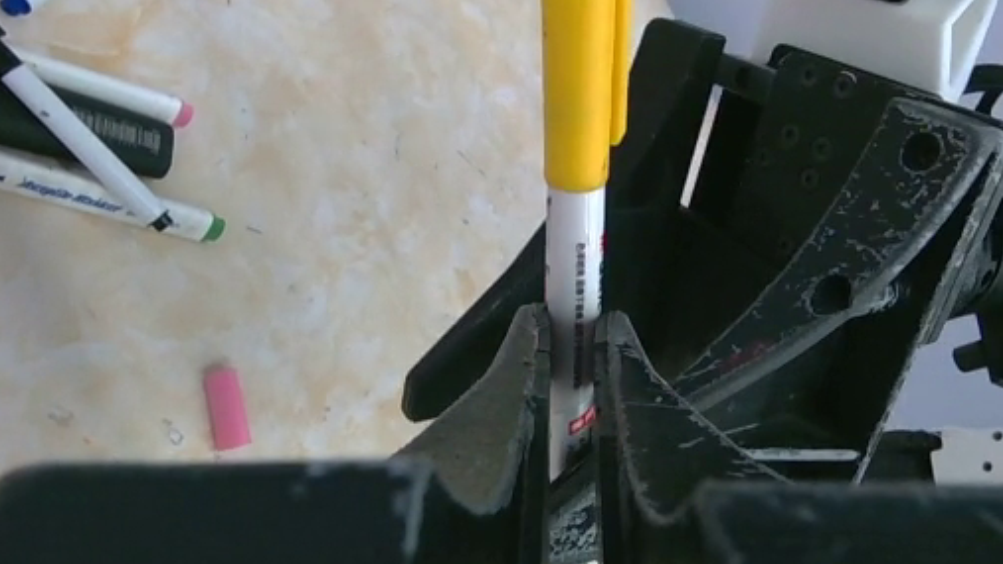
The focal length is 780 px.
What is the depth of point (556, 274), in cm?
13.7
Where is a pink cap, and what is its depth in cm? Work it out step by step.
Position in the image: (228, 412)
Endpoints: (217, 366), (233, 448)
Size in pixels = sqrt((233 - 217)**2 + (448 - 366)**2) = 84 px
Actual size ~ 3.3 cm
Distance = focal length * actual size / size in pixels = 780 * 3.3 / 84 = 30.6 cm
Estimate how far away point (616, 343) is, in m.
0.122
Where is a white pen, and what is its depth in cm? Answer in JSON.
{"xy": [64, 76], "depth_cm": 28.1}
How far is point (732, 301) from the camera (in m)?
0.203
